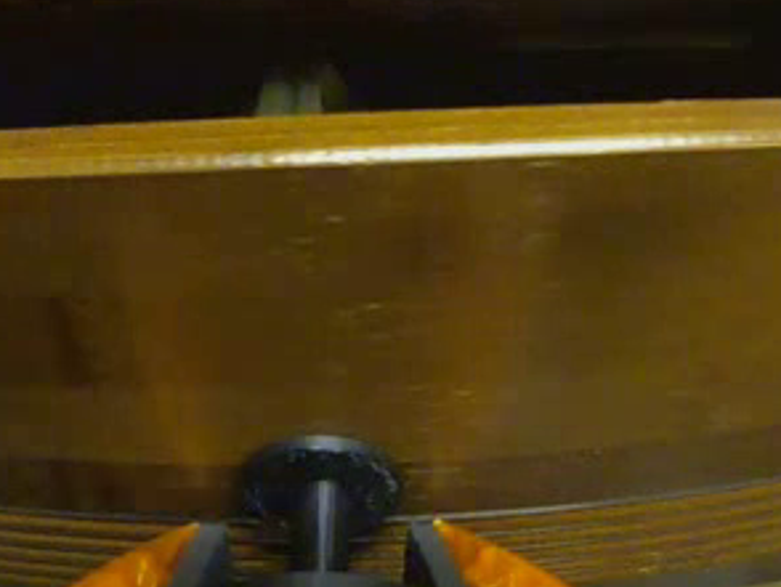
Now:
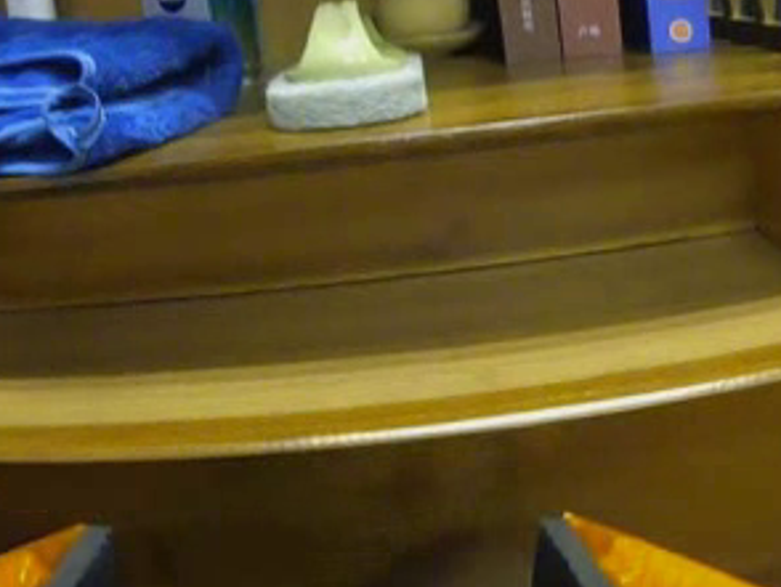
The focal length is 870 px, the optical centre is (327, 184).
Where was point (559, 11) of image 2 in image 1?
out of view
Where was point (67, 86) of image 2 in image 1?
out of view
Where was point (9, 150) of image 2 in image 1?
out of view
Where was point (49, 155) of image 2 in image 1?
out of view
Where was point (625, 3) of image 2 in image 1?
out of view
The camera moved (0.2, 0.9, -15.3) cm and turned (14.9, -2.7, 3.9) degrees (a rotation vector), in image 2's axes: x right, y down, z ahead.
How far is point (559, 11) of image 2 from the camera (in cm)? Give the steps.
In image 1: out of view, so can't triangulate
Depth by eye ~ 50.7 cm
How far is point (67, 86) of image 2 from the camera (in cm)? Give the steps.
In image 1: out of view, so can't triangulate
Depth by eye ~ 37.3 cm
